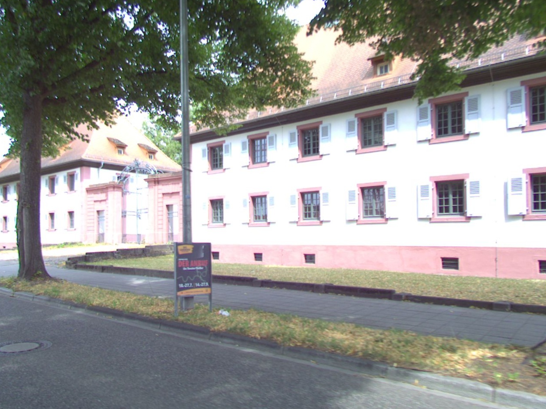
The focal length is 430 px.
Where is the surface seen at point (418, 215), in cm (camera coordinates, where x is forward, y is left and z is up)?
(1763, -572, -42)

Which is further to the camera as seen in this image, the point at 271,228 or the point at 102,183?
the point at 102,183

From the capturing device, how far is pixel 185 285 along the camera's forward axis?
10.4 meters

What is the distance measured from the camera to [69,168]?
1334 inches

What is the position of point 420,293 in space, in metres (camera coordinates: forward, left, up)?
(8.50, -2.82, -1.67)

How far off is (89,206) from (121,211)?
363 centimetres

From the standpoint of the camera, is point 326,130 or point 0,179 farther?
point 0,179

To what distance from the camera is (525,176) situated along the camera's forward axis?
50.9 feet

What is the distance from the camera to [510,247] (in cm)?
1566

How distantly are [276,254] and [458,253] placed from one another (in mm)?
8314

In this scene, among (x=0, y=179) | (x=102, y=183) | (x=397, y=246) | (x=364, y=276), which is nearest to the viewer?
(x=364, y=276)

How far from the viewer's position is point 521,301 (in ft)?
24.7

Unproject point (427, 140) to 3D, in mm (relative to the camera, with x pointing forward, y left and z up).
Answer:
(17547, -6007, 2410)

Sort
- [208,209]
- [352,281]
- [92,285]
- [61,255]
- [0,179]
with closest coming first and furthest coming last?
[92,285]
[352,281]
[61,255]
[208,209]
[0,179]

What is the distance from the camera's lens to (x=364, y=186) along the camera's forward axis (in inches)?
754

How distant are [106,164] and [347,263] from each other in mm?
22794

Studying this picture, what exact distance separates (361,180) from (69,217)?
25.2 meters

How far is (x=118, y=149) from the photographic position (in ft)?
118

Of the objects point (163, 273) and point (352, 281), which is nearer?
point (352, 281)

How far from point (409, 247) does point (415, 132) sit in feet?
14.8

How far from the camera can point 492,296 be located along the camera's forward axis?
9.09 m

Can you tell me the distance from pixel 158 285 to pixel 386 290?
17.4 feet

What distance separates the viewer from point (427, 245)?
681 inches
